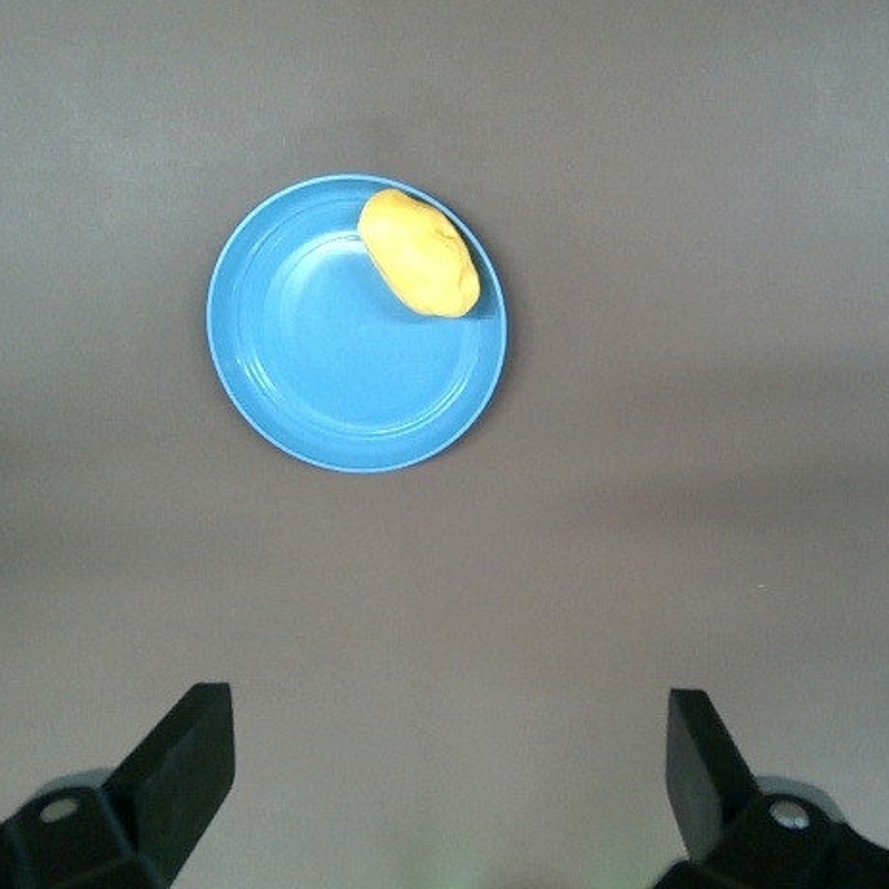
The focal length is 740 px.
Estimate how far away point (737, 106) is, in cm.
48.1
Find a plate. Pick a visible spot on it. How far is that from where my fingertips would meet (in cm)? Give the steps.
Where the fingertips would meet: at (456, 702), depth ≈ 16.4 cm
Plate: at (331, 383), depth ≈ 51.4 cm
Forward = object depth − fingertip depth = 51.4 − 16.4 = 35.0 cm
Right of the fingertips ≈ -11.0 cm
Down from the fingertips ≈ -9.4 cm
Straight-line distance = √(forward² + right² + down²) = √(35.0² + (-11.0)² + (-9.4)²) = 37.9 cm
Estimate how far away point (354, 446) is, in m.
0.523
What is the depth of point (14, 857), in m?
0.097
